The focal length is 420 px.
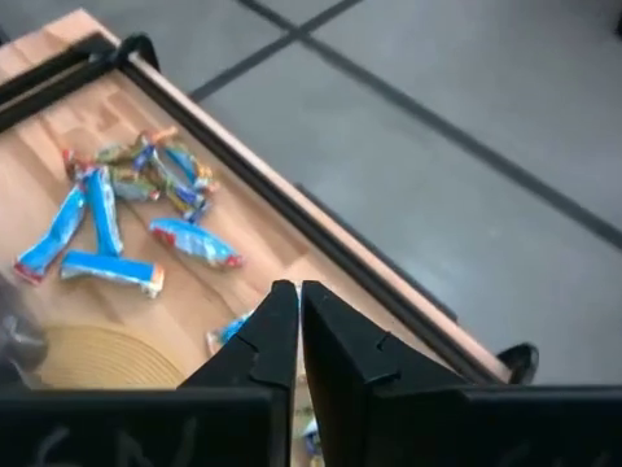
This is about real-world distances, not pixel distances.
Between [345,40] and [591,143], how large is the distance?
1.134 metres

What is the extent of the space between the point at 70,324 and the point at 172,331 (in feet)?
0.390

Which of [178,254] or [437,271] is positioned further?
[437,271]

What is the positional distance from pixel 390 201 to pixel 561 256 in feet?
1.951

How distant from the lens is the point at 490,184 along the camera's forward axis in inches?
65.32

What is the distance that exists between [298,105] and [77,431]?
186.5 cm

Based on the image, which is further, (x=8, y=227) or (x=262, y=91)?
(x=262, y=91)

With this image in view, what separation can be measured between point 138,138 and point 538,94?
1.889 metres

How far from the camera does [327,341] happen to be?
0.081 metres

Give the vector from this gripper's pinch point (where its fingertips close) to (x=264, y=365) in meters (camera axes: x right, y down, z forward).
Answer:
(-0.006, 0.002, -0.046)

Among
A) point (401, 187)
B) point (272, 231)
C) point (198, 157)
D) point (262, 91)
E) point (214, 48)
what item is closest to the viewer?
point (272, 231)

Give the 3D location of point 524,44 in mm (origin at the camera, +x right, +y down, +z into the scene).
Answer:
(1001, -893, 2092)

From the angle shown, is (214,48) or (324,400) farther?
(214,48)

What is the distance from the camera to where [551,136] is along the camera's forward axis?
180.2 centimetres

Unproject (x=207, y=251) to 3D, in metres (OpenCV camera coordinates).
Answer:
(-0.122, 0.020, 0.488)

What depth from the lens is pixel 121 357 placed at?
0.442m

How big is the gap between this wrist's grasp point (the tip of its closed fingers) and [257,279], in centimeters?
39.7

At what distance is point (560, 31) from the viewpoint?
7.068 feet

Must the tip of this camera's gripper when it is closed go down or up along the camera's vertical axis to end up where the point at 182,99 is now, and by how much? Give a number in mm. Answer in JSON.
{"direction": "up", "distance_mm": 220}

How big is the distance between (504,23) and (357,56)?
0.786 m

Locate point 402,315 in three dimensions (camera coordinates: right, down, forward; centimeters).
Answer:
(10.0, 9.2, 48.5)

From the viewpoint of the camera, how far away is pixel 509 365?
0.467 meters

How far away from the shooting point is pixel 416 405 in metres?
0.050

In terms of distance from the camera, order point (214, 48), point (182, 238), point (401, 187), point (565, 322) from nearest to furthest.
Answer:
point (182, 238) → point (565, 322) → point (401, 187) → point (214, 48)

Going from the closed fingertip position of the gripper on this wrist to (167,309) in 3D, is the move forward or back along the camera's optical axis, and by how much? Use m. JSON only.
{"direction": "forward", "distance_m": 0.363}

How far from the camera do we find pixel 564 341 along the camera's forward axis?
1.370 m

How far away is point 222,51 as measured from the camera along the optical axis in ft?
6.433
